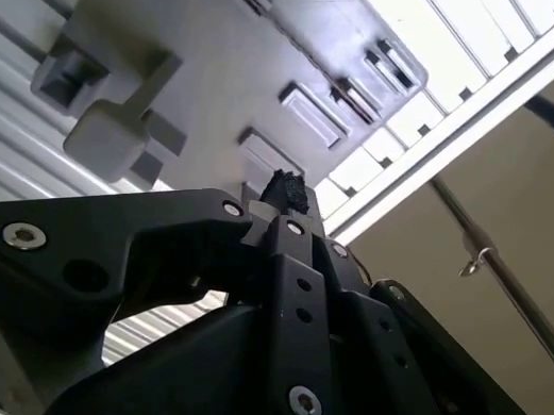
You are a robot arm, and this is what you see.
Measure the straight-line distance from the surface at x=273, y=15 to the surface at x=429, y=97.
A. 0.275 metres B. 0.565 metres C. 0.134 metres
C
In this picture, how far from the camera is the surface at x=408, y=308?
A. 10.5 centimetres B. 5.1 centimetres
A
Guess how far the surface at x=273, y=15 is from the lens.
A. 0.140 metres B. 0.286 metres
B
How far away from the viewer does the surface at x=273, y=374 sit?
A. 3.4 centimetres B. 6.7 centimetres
B
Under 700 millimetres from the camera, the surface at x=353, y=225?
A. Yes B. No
A
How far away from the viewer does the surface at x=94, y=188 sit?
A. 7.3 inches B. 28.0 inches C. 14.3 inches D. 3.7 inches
C
